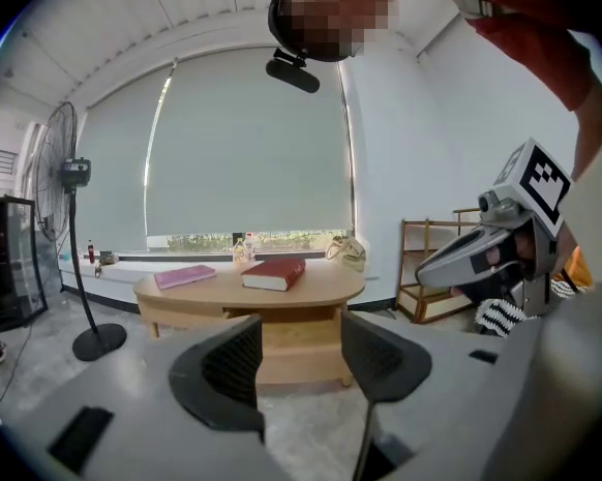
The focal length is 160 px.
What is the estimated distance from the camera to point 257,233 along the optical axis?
1.233 metres

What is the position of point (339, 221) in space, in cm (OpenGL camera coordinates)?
(31.2, 15.0, -122.3)

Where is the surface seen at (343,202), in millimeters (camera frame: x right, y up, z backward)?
(343, 307, -1199)

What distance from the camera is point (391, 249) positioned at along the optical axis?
1075mm

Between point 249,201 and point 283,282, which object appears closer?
point 283,282

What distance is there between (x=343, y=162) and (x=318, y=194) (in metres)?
0.345

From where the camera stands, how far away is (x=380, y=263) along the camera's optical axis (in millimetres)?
1079

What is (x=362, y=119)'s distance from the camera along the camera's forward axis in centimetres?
89.2

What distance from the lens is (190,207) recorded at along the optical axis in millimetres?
1030

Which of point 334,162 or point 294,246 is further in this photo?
point 294,246

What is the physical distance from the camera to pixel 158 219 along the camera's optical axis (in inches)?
39.36

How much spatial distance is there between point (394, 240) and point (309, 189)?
74.7 centimetres

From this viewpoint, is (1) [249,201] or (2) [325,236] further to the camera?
(2) [325,236]

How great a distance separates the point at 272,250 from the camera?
4.240 ft

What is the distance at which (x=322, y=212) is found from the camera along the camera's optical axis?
1.187 metres

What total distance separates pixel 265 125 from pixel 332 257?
109.3 cm

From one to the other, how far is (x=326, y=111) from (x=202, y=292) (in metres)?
1.463

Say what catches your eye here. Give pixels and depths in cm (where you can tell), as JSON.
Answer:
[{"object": "red book", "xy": [274, 274], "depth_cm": 51.5}, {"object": "pink book", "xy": [184, 276], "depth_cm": 52.6}, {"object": "drawer", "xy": [296, 337]}, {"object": "wooden shelf", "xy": [446, 307]}, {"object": "tabletop", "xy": [319, 284], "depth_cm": 52.8}, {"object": "standing fan", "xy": [76, 172]}]
